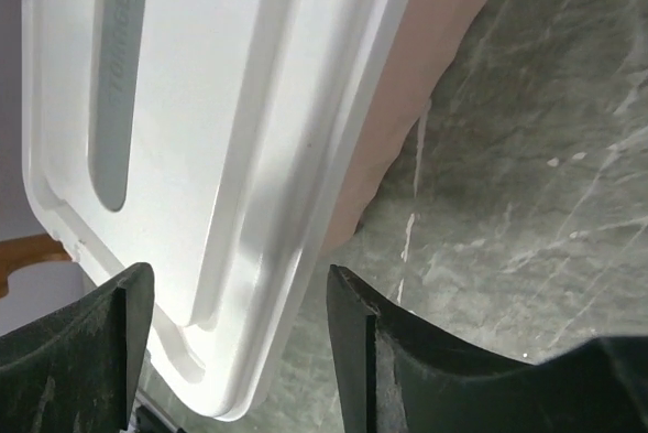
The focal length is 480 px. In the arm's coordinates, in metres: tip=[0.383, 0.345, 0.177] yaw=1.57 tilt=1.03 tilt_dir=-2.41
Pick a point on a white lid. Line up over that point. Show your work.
White lid: at (271, 25)
Spot straight below the gripper: (263, 269)
Gap right in the picture: about 0.008 m
Gap up in the picture: about 0.073 m
Picture right, in the arm's axes = (cos(yaw), sin(yaw)) = (cos(1.57), sin(1.57)) = (0.001, 1.000)
Picture up, in the arm's axes = (-sin(yaw), cos(yaw)) = (-1.000, 0.001)
Move = gap right * picture right + gap up * picture up = 0.008 * (0.001, 1.000) + 0.073 * (-1.000, 0.001) = (-0.073, 0.008) m
Goal = tip + move = (0.383, 0.345) + (-0.073, 0.008) = (0.310, 0.353) m
Length of the move = sqrt((-0.073)^2 + 0.008^2) = 0.073 m
Lined up before the move (within 0.02 m)? 0.073 >= 0.02, so no
